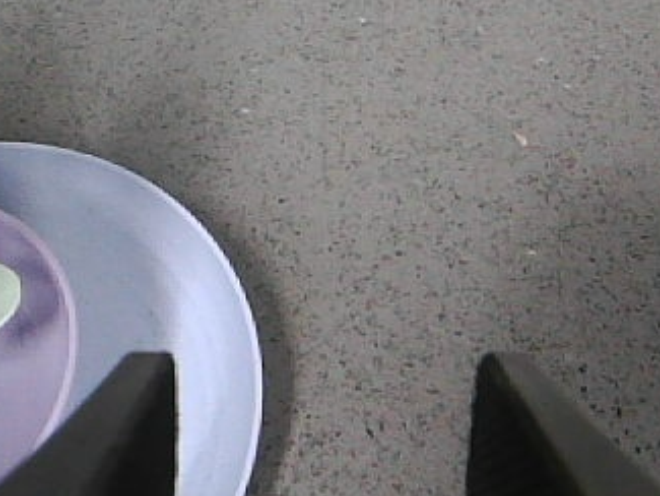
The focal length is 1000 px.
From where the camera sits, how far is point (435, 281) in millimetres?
413

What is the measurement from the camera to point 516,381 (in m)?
0.11

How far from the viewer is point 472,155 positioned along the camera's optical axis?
1.466 ft

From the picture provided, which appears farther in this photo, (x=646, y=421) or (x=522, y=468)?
(x=646, y=421)

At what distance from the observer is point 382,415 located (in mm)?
382

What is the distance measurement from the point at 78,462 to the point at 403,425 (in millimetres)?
299

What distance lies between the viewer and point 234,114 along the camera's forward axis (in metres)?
0.45

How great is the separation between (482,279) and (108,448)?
333 millimetres

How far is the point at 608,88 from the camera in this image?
0.47m

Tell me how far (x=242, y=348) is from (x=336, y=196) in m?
0.10

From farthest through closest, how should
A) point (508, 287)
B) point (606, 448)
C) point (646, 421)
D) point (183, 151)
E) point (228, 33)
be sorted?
point (228, 33), point (183, 151), point (508, 287), point (646, 421), point (606, 448)

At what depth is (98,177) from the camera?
40.3cm

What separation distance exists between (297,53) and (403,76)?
0.170 feet

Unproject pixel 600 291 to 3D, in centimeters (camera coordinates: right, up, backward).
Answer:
(11.0, -1.8, -41.3)

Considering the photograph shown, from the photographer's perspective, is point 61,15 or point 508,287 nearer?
point 508,287

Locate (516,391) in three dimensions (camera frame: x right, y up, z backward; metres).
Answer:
(0.020, -0.015, -0.107)

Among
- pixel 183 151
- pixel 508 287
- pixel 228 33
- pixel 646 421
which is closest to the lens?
pixel 646 421

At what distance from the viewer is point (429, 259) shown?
418 millimetres

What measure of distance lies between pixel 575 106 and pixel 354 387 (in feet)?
0.57

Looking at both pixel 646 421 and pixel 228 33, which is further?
pixel 228 33

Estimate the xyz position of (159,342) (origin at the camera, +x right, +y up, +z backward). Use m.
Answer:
(-0.065, -0.036, -0.387)

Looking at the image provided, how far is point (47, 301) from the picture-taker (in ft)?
1.21

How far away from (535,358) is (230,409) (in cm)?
12.1
